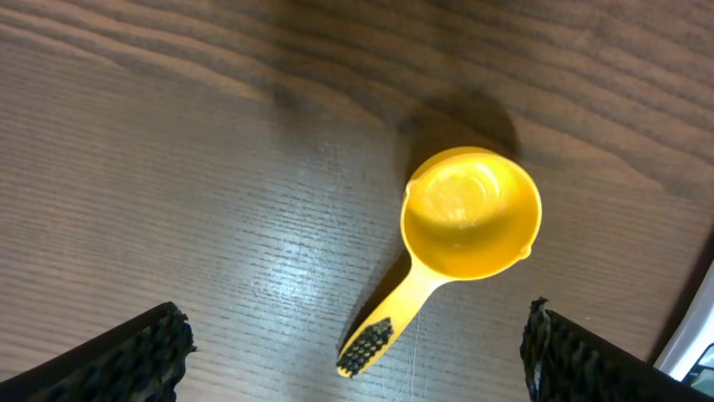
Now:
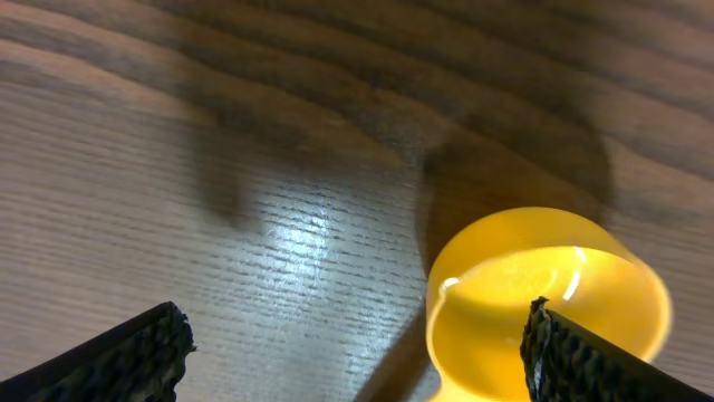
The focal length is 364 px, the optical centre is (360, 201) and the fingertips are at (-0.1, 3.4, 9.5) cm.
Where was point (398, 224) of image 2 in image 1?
[382, 167]
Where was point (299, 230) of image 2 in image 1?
[319, 171]
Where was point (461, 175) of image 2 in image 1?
[422, 135]
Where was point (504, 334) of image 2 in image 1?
[452, 242]
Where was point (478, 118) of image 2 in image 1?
[430, 98]
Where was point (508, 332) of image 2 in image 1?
[454, 241]
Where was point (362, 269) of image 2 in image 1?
[359, 199]
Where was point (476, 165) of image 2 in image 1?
[432, 128]
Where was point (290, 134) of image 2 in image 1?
[317, 108]
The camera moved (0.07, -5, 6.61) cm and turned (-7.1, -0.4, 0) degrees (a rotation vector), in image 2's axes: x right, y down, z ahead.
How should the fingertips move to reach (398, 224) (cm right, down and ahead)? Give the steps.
In image 1: (382, 167)
Lens distortion: small
Without the rotation = (382, 167) rotated by (7.1, 0.4, 0) degrees = (385, 121)
Disparity in y = 121 − 224 = -103 px
Pixels from centre = 121 − 201 = -80 px
Depth = (focal length × move down − pixels from centre × move ahead) / disparity = (364 × (-5) − (-80) × 6.61) / (-103) = (-1820 − (-528.8)) / (-103) = -1291.2 / (-103) = 12.5 cm
Right of the camera = (x − centre x) × depth / focal length = (398 − 360) × 12.5 / 364 = 1.3 cm
Down from the camera = (y − centre y) × depth / focal length = (224 − 201) × 12.5 / 364 = 0.8 cm
Offset = (right, down, depth) − fingertips = (1.3, 0.8, 12.5) − (-0.1, 3.4, 9.5) = (1.4, -2.6, 3.0) cm
Between the fingers? no
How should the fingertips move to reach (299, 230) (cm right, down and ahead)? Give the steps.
In image 1: (319, 171)
Lens distortion: small
Without the rotation = (319, 171) rotated by (7.1, 0.4, 0) degrees = (321, 125)
Disparity in y = 125 − 230 = -105 px
Pixels from centre = 125 − 201 = -76 px
Depth = (focal length × move down − pixels from centre × move ahead) / disparity = (364 × (-5) − (-76) × 6.61) / (-105) = (-1820 − (-502.36)) / (-105) = -1317.64 / (-105) = 12.5 cm
Right of the camera = (x − centre x) × depth / focal length = (299 − 360) × 12.5 / 364 = -2.1 cm
Down from the camera = (y − centre y) × depth / focal length = (230 − 201) × 12.5 / 364 = 1.0 cm
Offset = (right, down, depth) − fingertips = (-2.1, 1.0, 12.5) − (-0.1, 3.4, 9.5) = (-2.0, -2.4, 3.0) cm
Between the fingers? no
